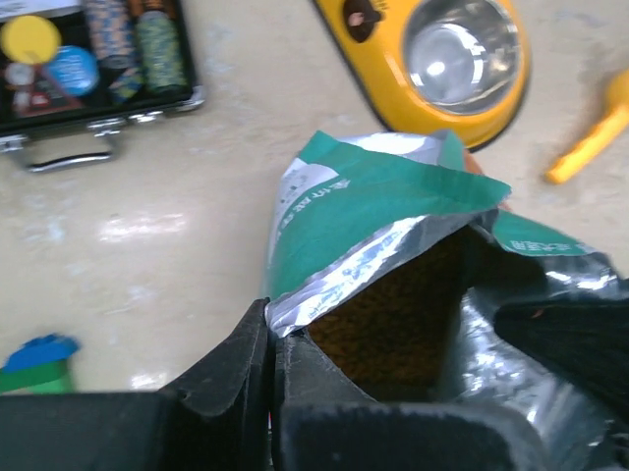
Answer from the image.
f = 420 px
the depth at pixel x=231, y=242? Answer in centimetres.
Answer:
Somewhere near 47.4 centimetres.
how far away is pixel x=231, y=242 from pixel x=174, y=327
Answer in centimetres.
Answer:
It comes to 11.4 centimetres.
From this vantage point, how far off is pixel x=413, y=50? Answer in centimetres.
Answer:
Looks like 47.7 centimetres.
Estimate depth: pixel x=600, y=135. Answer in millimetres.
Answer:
The depth is 510 millimetres.
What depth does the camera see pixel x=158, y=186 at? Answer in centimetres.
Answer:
Roughly 46.0 centimetres from the viewpoint.
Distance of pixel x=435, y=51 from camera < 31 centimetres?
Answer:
No.
